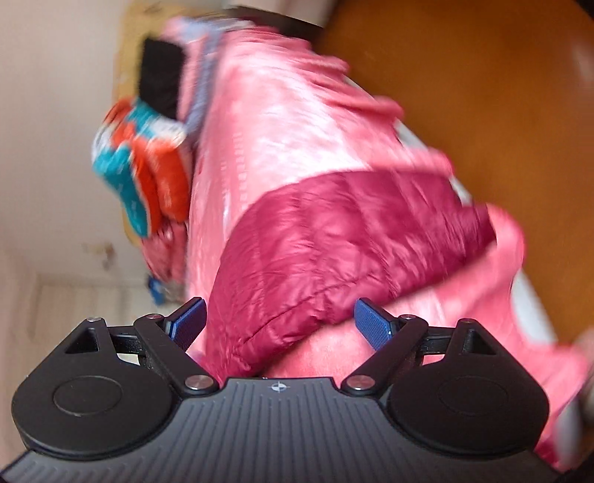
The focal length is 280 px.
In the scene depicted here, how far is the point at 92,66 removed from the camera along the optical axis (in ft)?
3.245

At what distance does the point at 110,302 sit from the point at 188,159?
2.116 m

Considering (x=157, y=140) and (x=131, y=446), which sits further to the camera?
(x=157, y=140)

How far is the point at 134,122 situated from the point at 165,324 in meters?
1.256

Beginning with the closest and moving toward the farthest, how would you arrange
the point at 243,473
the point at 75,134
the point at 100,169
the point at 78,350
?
the point at 243,473, the point at 78,350, the point at 100,169, the point at 75,134

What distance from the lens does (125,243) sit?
204.2 centimetres

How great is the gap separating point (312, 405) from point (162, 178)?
1226 mm

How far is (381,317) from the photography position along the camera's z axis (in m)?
0.105

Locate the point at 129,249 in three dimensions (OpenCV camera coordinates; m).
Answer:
(-1.378, 0.030, 2.100)

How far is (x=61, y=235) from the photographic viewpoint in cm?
175.9

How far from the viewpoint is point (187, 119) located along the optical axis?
3.309 feet

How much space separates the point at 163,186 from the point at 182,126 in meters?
0.286

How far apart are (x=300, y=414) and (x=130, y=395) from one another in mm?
38

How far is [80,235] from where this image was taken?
1.830m

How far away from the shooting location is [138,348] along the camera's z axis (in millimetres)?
82

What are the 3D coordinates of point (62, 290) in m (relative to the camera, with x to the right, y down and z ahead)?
(-2.451, 0.482, 2.217)

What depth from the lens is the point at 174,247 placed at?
57.49 inches

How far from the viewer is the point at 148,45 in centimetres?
84.1

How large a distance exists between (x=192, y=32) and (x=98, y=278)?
7.737 ft

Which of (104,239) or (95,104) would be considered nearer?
(95,104)

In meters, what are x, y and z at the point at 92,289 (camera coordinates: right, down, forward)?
(-2.084, 0.464, 2.366)

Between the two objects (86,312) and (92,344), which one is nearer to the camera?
(92,344)

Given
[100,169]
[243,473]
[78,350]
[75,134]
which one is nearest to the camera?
[243,473]
